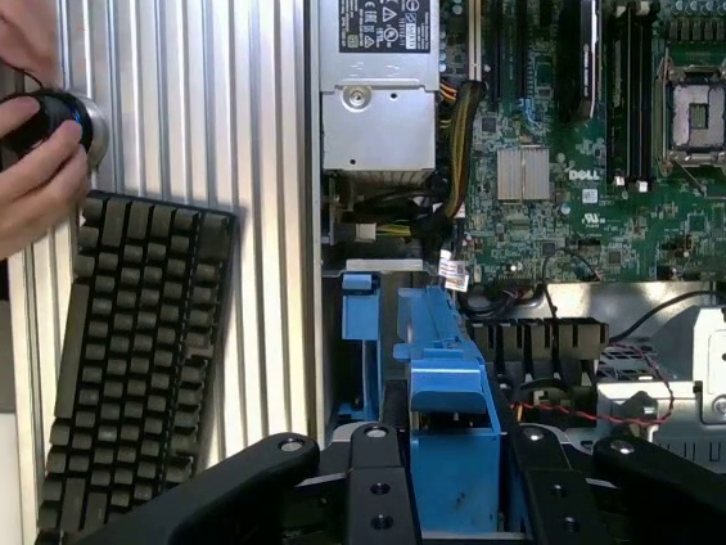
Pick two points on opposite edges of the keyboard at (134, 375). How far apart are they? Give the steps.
Physical size: about 12.4 cm
Edge pixels: (61, 365), (211, 386)
Apparent size = sqrt((211 - 61)^2 + (386 - 365)^2) = 151 px
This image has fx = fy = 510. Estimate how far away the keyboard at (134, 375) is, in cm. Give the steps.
Distance = focal length * physical size / apparent size = 510 * 12.4 / 151 = 41.9 cm
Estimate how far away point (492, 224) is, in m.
0.436
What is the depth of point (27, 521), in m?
0.458
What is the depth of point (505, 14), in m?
0.427
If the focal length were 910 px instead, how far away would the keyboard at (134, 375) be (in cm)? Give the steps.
Distance = focal length * physical size / apparent size = 910 * 12.4 / 151 = 74.7 cm
